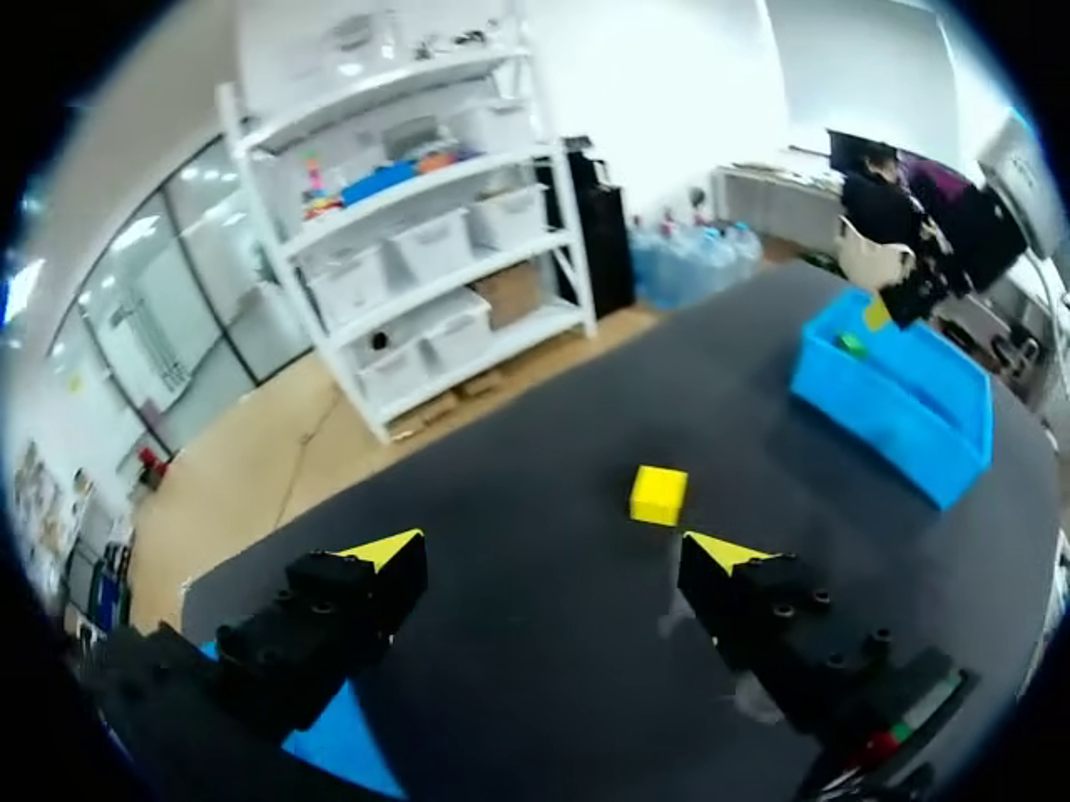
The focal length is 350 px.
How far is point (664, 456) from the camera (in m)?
0.284
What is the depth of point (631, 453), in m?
0.294
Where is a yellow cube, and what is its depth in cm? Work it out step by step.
Position in the image: (659, 488)
Edge pixels: (652, 522), (663, 467)
Apparent size = √((663 − 652)² + (522 − 467)²) = 56 px
Real size ≈ 4.0 cm
Depth = focal length × real size / apparent size = 350 × 4.0 / 56 = 25.0 cm
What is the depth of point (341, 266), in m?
1.044
